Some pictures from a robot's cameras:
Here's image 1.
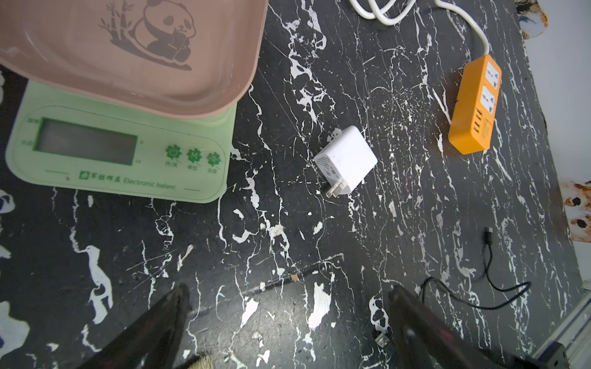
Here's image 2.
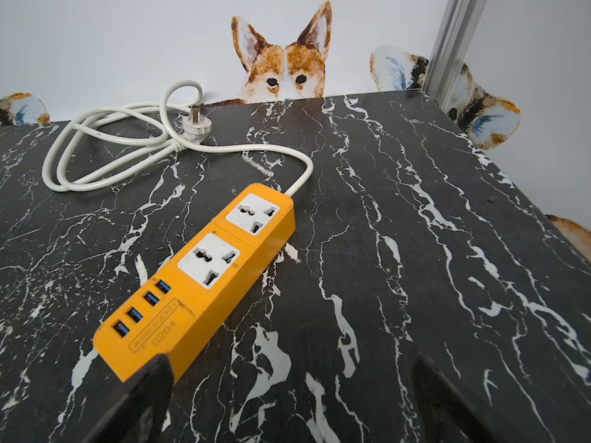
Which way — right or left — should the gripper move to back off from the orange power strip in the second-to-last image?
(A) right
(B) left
B

